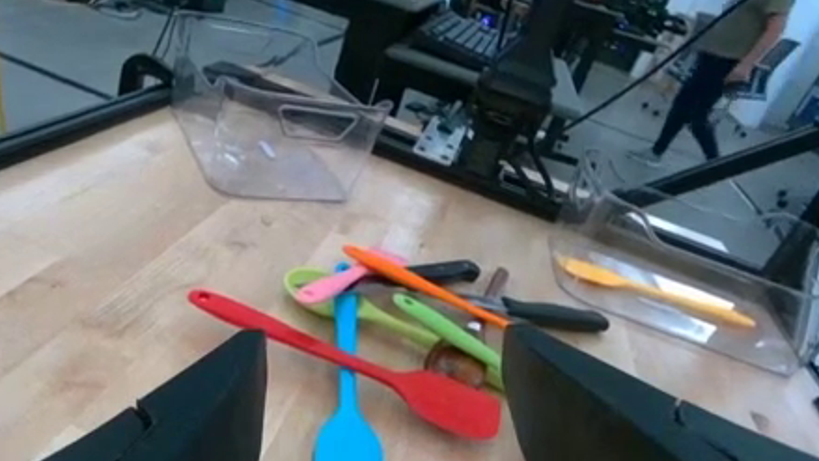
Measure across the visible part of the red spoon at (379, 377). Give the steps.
Real size ≈ 19.8 cm
Opposite edges: (198, 307), (498, 424)
Size in pixels = √((498 − 198)² + (424 − 307)²) = 322 px
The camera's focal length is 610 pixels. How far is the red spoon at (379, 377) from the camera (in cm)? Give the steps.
Depth = focal length × real size / size in pixels = 610 × 19.8 / 322 = 37.5 cm
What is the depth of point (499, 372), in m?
0.403
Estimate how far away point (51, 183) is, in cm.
49.2
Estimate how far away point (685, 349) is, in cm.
54.4
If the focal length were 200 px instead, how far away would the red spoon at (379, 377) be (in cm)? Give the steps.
Depth = focal length × real size / size in pixels = 200 × 19.8 / 322 = 12.3 cm
